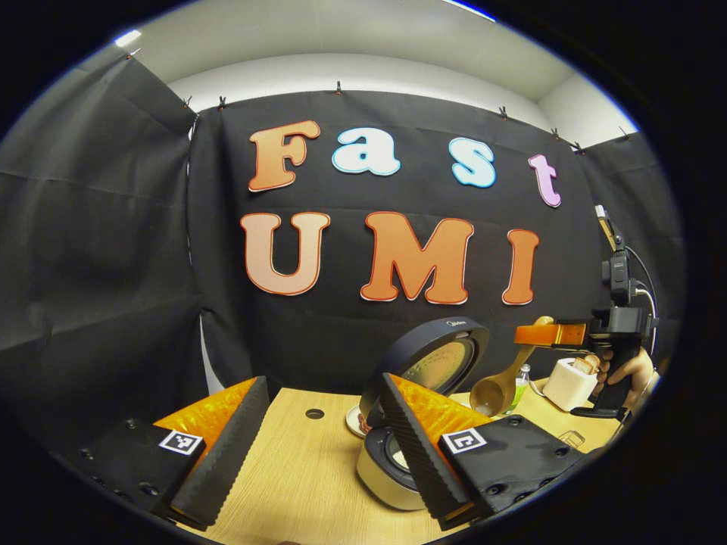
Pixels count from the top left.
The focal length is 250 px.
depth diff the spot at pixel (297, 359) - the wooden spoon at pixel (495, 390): 22.3 inches
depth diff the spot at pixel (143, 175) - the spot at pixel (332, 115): -10.8 inches
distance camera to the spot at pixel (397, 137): 30.7 inches
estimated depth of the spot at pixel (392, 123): 30.6 inches
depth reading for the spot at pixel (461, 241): 30.9 inches
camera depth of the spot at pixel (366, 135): 30.7 inches
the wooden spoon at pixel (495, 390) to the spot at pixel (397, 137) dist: 36.1 inches
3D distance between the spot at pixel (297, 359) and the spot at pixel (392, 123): 43.9 inches
